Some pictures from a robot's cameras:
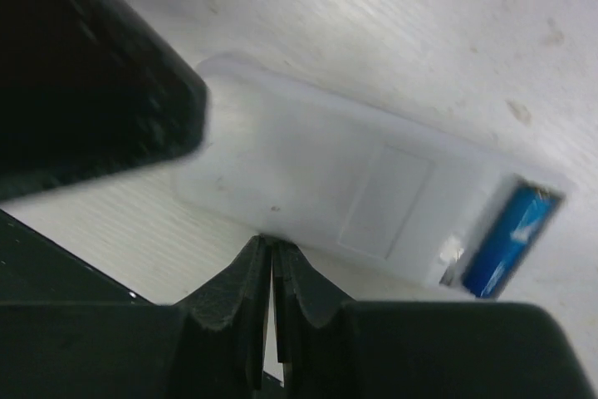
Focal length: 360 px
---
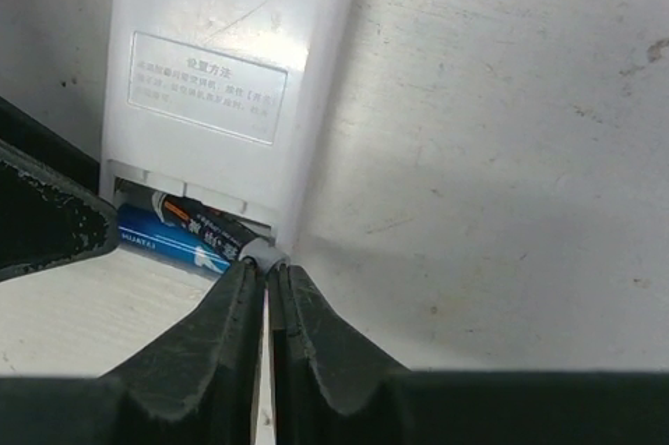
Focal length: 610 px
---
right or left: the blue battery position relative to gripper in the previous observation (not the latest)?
right

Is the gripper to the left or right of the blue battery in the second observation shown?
right

